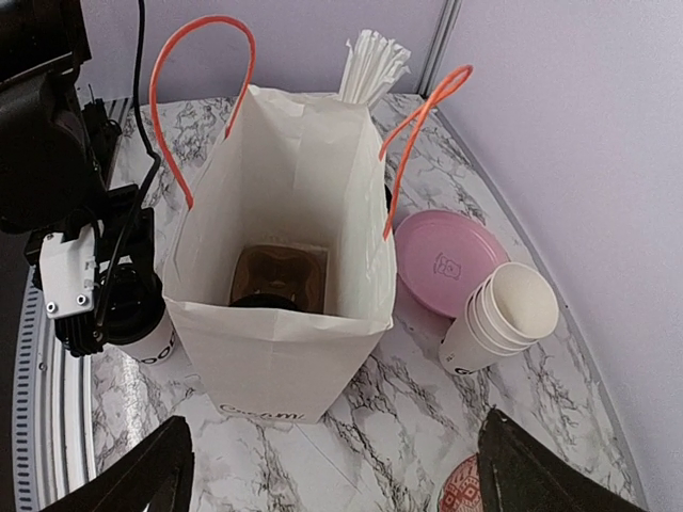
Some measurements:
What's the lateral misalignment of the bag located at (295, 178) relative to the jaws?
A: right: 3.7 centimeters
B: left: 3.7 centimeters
B: left: 3.7 centimeters
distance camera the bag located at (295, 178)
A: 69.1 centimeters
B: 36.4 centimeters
B: 36.4 centimeters
